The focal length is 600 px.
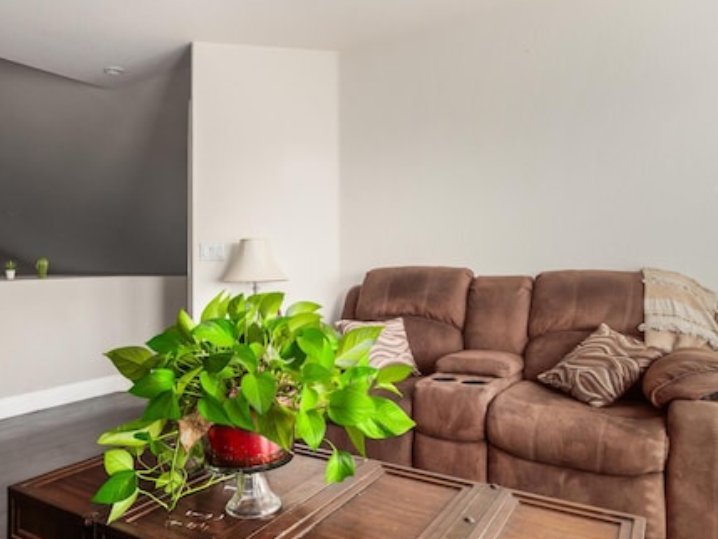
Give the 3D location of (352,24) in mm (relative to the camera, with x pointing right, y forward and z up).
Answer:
(-45, 3547, 1467)

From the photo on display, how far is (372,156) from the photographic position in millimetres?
3951

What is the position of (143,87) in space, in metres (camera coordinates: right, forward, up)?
(-1.68, 4.44, 1.41)

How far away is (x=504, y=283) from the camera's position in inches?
130

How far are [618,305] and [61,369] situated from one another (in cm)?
368

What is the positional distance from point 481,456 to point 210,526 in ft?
5.14

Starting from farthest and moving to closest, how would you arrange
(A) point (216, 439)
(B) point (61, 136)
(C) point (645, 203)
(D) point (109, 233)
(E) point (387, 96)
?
(D) point (109, 233)
(B) point (61, 136)
(E) point (387, 96)
(C) point (645, 203)
(A) point (216, 439)

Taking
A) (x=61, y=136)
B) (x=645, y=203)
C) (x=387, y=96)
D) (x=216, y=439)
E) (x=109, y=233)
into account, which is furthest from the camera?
(x=109, y=233)

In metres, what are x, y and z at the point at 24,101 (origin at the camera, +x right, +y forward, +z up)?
(-2.88, 4.81, 1.45)

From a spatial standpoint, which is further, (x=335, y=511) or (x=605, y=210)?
(x=605, y=210)

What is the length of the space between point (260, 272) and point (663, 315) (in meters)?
2.07

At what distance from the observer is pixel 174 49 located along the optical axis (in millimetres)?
3803

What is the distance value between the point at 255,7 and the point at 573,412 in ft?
8.40

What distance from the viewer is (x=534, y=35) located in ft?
11.3

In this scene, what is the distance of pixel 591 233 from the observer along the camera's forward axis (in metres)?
3.35

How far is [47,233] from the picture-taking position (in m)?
6.59

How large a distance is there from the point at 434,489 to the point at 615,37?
2.73 metres

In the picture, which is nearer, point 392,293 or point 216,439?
point 216,439

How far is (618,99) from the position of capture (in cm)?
328

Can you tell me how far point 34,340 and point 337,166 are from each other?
247 centimetres

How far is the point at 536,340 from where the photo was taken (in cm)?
311

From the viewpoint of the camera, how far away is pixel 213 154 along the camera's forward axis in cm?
380
